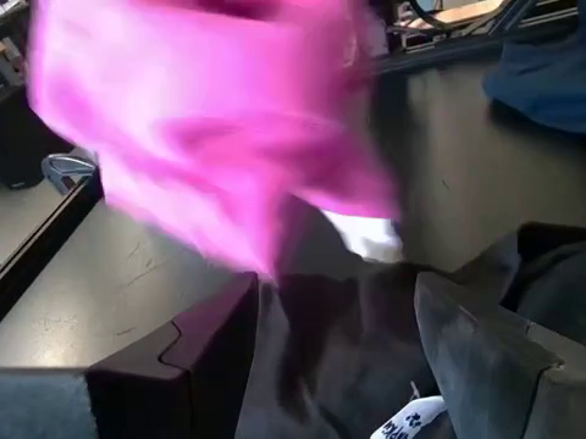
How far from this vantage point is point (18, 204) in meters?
2.966

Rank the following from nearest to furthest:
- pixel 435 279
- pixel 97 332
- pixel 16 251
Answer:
1. pixel 435 279
2. pixel 97 332
3. pixel 16 251

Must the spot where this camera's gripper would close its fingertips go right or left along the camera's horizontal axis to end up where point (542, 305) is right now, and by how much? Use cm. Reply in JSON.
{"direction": "right", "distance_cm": 9.1}

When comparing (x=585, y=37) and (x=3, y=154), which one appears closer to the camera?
(x=585, y=37)

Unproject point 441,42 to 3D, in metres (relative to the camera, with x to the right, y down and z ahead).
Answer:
(0.187, -0.223, 0.491)

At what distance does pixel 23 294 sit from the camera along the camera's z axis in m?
0.396

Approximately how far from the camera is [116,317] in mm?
325

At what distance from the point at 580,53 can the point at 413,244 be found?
27.1cm

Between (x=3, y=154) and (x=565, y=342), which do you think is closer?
(x=565, y=342)

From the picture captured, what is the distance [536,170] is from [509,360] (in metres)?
0.281

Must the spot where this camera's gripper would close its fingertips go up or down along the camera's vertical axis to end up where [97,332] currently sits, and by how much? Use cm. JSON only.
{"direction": "down", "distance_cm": 7.0}

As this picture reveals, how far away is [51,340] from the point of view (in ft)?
1.080

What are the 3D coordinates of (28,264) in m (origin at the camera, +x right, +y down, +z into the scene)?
(-0.282, 0.048, 0.428)

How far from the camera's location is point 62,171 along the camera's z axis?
21.29 inches

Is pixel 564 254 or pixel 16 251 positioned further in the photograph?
pixel 16 251

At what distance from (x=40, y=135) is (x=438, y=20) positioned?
139.23 inches

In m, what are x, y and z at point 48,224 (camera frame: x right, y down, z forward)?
(-0.281, 0.006, 0.460)

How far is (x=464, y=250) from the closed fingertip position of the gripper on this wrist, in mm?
183

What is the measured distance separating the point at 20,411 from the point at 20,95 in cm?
386.0

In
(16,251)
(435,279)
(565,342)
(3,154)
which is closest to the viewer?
(565,342)

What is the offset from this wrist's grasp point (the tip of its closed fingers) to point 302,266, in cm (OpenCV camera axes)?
(-0.7, 1.5, 18.6)

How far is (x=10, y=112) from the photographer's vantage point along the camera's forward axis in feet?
10.044

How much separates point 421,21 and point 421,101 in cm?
17.2

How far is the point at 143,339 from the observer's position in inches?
2.61

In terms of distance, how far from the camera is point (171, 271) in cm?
34.7

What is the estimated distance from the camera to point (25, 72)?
3528 mm
